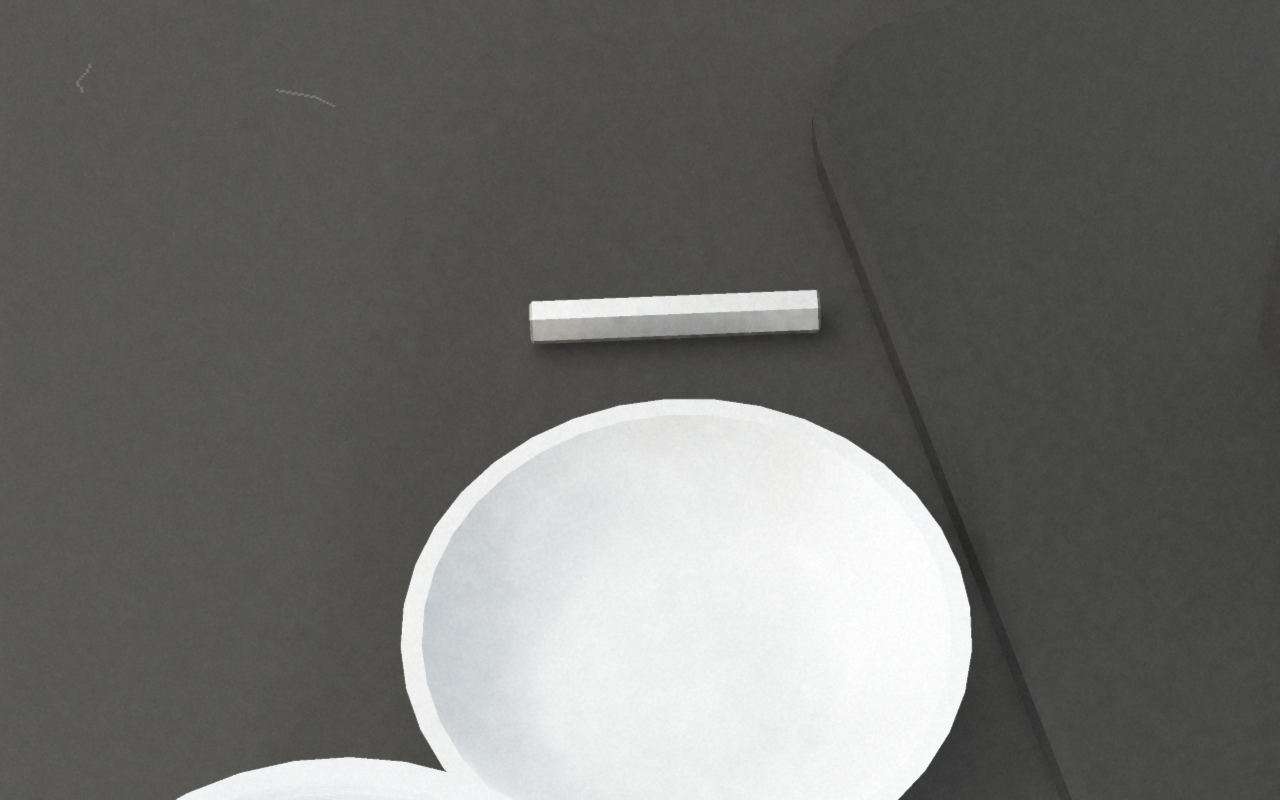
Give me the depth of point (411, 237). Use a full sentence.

In this image, the depth of point (411, 237) is roughly 55.2 cm.

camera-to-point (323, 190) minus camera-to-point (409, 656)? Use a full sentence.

Point (323, 190) sits deeper in the scene than point (409, 656), by 7.8 cm.

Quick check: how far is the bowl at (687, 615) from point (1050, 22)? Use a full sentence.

The distance from the bowl at (687, 615) to point (1050, 22) is 13.0 cm.

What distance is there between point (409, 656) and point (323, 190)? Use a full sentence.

As the crow flies, point (409, 656) to point (323, 190) is 10.8 cm.

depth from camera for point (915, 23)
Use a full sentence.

From where the picture was taken, point (915, 23) is about 56.4 cm away.

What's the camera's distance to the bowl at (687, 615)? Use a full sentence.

The bowl at (687, 615) appears at a camera distance of 50.1 cm.

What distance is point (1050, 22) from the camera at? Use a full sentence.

The camera sees point (1050, 22) at a depth of 56.3 cm.

